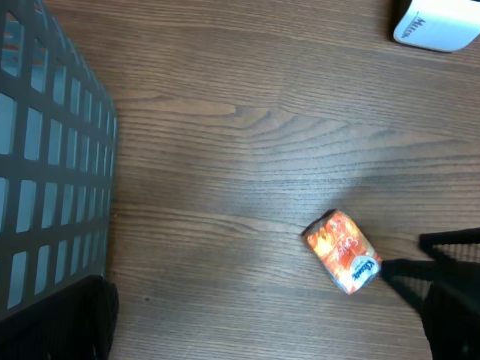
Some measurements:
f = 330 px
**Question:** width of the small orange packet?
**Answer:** That'd be about 5.0 cm.

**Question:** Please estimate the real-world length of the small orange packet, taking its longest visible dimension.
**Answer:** Looks like 8.4 cm.

